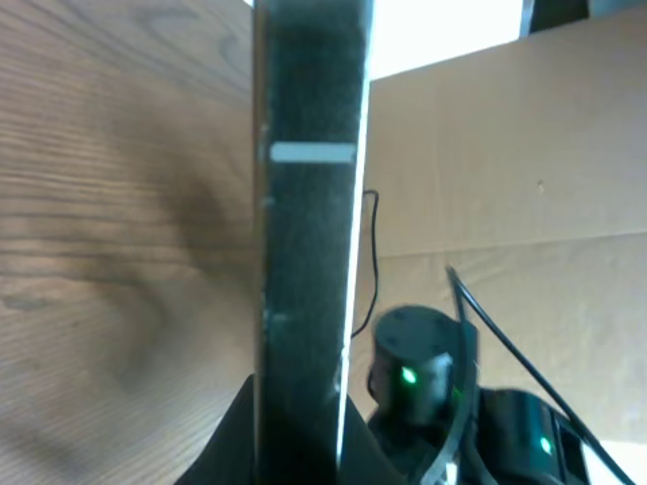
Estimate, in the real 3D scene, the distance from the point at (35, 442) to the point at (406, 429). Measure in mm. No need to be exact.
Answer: 244
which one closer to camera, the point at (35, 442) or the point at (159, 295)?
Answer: point at (35, 442)
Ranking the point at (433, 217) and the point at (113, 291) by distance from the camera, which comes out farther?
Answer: point at (433, 217)
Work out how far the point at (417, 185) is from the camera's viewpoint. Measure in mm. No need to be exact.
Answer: 1001
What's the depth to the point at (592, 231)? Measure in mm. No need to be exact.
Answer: 872
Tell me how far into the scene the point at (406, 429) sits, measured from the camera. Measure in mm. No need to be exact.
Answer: 303
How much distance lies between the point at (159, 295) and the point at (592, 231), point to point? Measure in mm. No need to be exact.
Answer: 827
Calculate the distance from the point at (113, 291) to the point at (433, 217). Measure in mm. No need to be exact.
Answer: 779
